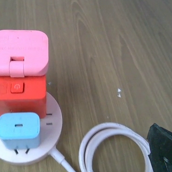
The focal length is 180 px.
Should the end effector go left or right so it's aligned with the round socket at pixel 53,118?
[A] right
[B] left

B

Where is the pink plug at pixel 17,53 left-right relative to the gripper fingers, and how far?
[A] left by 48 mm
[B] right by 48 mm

A

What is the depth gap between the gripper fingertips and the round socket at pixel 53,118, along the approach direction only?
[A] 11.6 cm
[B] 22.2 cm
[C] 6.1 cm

A

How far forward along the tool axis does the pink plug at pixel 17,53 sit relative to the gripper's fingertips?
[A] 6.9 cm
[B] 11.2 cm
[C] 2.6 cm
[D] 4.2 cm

B

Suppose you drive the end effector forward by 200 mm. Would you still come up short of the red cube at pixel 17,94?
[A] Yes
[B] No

B

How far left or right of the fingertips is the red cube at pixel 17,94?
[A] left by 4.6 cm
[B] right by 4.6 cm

A

